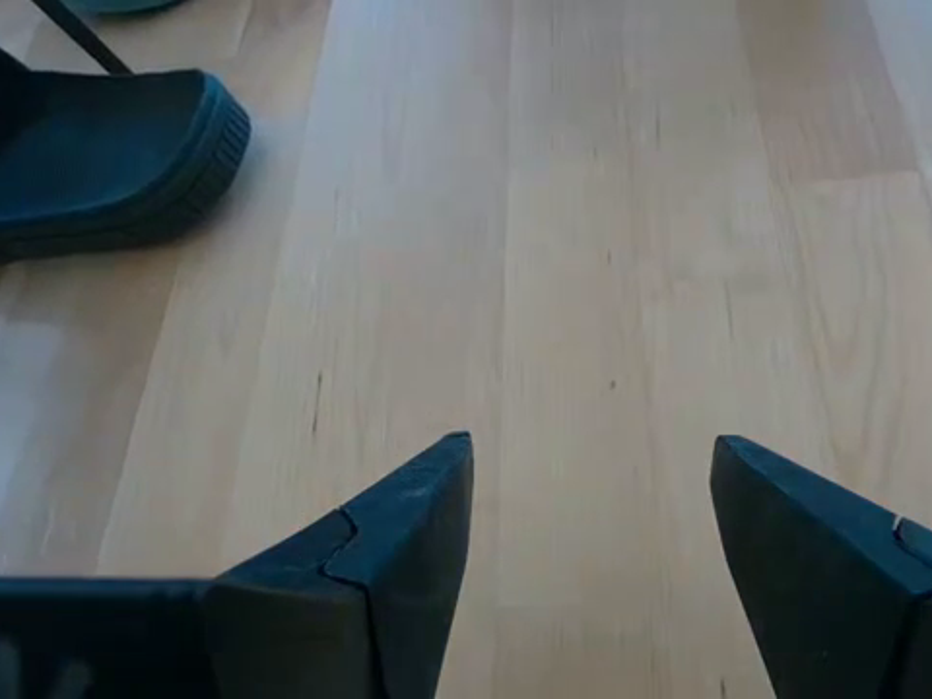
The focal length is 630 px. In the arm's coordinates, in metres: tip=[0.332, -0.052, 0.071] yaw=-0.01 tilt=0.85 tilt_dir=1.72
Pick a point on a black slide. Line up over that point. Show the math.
Black slide: at (59, 164)
Spot straight below the gripper: (612, 553)
Offset right in the picture ~ -0.220 m
Offset up in the picture ~ 0.162 m
Picture right, in the arm's axes = (cos(yaw), sin(yaw)) = (cos(-0.01), sin(-0.01)) = (1.000, -0.010)
Picture up, in the arm's axes = (-sin(yaw), cos(yaw)) = (0.010, 1.000)
Move = offset right * picture right + offset up * picture up = -0.220 * (1.000, -0.010) + 0.162 * (0.010, 1.000) = (-0.218, 0.164) m
Target = tip + move = (0.332, -0.052) + (-0.218, 0.164) = (0.114, 0.112) m
Distance to move = sqrt((-0.218)**2 + 0.164**2) = 0.273 m
Lined up before the move (within 0.02 m)? 0.273 >= 0.02, so no
